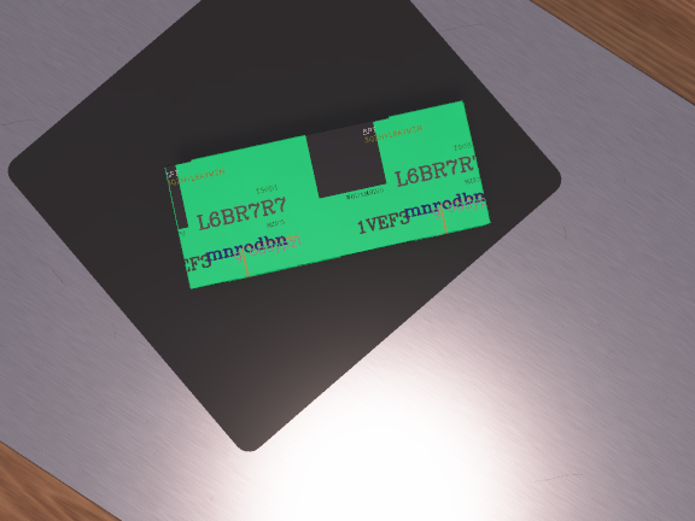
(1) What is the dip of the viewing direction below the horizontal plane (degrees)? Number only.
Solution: 87
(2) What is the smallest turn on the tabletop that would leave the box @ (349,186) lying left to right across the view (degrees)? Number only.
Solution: 12
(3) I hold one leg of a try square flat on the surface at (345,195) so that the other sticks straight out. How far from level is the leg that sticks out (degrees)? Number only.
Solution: 90
